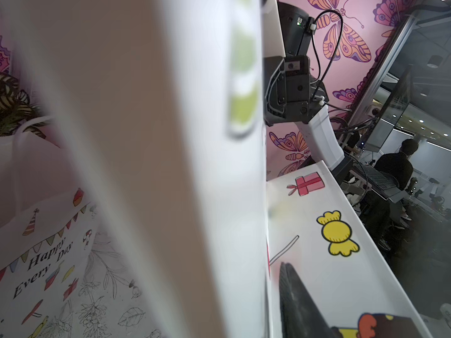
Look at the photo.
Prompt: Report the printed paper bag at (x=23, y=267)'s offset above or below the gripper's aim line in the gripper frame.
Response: Down 0.138 metres.

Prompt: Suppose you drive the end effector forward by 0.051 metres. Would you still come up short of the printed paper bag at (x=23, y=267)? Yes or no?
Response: Yes.

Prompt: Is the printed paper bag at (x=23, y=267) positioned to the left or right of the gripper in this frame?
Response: left

